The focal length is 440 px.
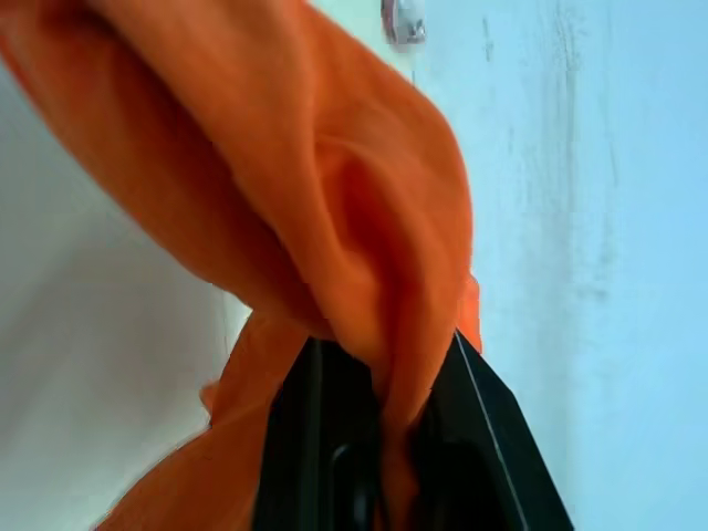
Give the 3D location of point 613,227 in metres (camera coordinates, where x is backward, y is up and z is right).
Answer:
(-0.596, 0.053, 0.365)

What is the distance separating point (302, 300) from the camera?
6.7cm

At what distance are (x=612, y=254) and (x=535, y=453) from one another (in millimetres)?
641

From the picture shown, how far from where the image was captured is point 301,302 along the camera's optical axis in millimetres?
67

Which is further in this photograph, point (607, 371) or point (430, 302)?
point (607, 371)

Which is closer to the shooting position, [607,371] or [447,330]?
[447,330]

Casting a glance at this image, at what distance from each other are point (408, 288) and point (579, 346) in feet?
2.209

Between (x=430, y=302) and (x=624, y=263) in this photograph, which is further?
(x=624, y=263)

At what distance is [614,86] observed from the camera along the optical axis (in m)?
0.564

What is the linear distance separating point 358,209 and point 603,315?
26.31 inches

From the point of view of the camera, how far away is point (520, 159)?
0.616m

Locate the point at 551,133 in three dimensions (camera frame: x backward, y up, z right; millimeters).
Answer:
(-598, 183, 281)

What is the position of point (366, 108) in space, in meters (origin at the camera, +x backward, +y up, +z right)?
(-0.080, 0.029, 0.003)

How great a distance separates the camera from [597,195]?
595 millimetres

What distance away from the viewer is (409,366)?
0.201 ft

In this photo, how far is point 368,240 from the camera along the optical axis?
64mm

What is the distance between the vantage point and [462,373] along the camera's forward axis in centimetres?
6.2

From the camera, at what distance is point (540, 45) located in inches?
22.96

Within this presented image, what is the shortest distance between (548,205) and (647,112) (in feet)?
0.534

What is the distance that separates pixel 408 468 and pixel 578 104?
2.126 feet
